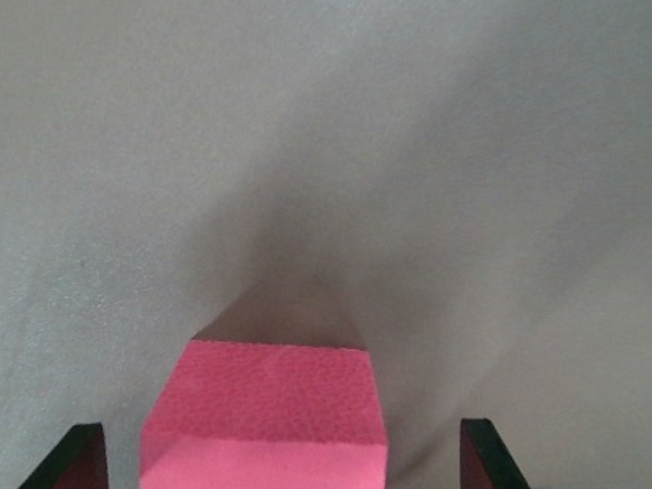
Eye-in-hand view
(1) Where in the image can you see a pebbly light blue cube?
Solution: This image doesn't seem to have a pebbly light blue cube in it.
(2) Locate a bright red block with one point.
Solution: (261, 460)
